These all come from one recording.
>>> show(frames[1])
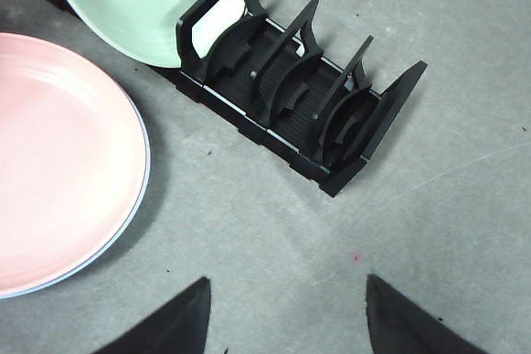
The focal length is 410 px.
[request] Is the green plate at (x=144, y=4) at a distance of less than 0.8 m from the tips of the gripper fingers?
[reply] yes
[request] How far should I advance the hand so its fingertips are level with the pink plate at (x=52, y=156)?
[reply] 0.207 m
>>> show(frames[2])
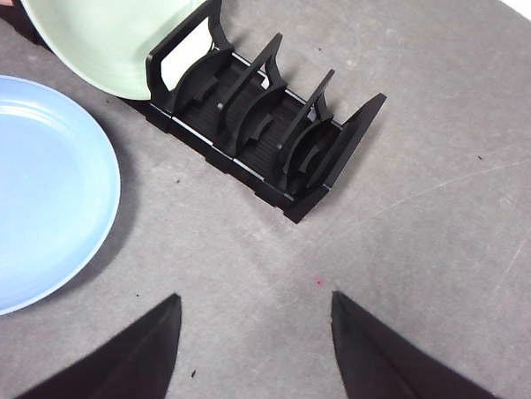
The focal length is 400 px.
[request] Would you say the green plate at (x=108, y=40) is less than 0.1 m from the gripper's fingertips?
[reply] no
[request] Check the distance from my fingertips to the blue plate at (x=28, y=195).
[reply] 0.273 m
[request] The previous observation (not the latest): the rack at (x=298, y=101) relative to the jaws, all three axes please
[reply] right by 0.011 m; up by 0.010 m; forward by 0.292 m
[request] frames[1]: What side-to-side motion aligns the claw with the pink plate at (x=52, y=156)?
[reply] left by 0.184 m
